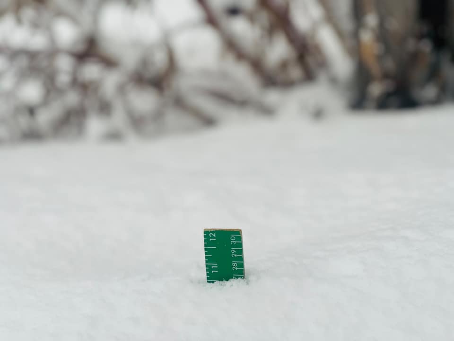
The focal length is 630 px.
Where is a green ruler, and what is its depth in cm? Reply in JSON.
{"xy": [223, 255], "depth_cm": 46.0}
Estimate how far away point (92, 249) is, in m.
0.558
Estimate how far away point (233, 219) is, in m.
0.601
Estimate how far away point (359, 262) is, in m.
0.457
